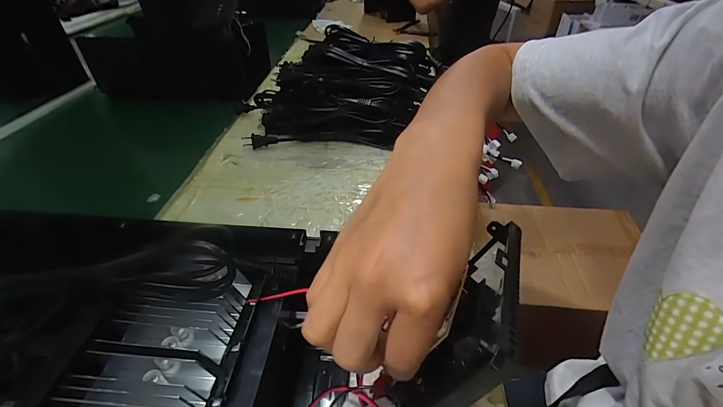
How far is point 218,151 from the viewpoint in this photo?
0.597 metres

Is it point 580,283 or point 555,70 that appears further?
point 580,283

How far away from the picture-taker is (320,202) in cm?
50.2

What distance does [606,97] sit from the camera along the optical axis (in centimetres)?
26.6

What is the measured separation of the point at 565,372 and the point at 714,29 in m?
0.396

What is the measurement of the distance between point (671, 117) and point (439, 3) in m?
1.088

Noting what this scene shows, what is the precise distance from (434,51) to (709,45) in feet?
3.778

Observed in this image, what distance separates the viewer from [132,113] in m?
0.788

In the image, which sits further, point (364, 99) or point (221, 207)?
point (364, 99)

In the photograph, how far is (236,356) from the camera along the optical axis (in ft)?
0.745

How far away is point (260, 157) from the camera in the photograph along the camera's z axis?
0.596 m

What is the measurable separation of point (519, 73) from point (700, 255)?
0.624 ft

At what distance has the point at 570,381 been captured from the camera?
437 mm

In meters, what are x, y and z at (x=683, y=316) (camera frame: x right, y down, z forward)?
(0.200, 0.070, 0.221)

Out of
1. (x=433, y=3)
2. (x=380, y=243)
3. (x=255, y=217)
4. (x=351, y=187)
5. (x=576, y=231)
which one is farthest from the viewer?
(x=433, y=3)

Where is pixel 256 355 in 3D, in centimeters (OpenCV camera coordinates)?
(-6.9, 10.0, 23.4)

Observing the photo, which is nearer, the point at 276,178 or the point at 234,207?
the point at 234,207

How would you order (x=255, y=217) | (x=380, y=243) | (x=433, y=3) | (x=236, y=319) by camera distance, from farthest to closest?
(x=433, y=3)
(x=255, y=217)
(x=236, y=319)
(x=380, y=243)

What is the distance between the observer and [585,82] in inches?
10.83

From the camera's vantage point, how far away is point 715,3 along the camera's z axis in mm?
223

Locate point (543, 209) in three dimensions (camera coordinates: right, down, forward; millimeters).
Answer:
(476, 14, 932)

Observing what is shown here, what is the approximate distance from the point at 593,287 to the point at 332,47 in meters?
0.704

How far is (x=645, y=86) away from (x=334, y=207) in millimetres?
351
